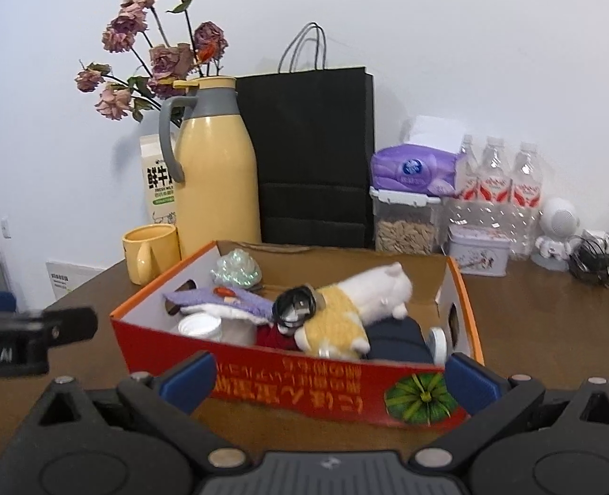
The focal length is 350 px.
What depth would a depth sensor at the camera report for the matte black paper bag located at [312, 153]? Reply in plain English.
Answer: I'd estimate 58 centimeters.
Which has more distance from the camera: the round white lid located at [199, 325] or the matching yellow mug located at [152, 252]? Reply in plain English.
Answer: I think the matching yellow mug.
Looking at this photo, what's the depth of the shimmery greenish ball located at [235, 267]? Reply in plain English.
Answer: Maybe 45 centimeters.
Is the surface at [439, 269] or is the surface at [465, 170] the farther one from the camera? Reply in plain English.
Answer: Looks like the surface at [465, 170].
Please tell me the depth of the smooth yellow jug located at [215, 177] as seen from the camera. Reply in plain English.
Answer: The camera is 50 centimeters from the smooth yellow jug located at [215, 177].
How far does the surface at [32, 340] lie from the point of view of this shot? Reply in plain English.
Answer: Its depth is about 12 centimeters.
In this picture, how far from the camera is the surface at [382, 288]? Reply in plain English.
Answer: 32 centimeters or so.
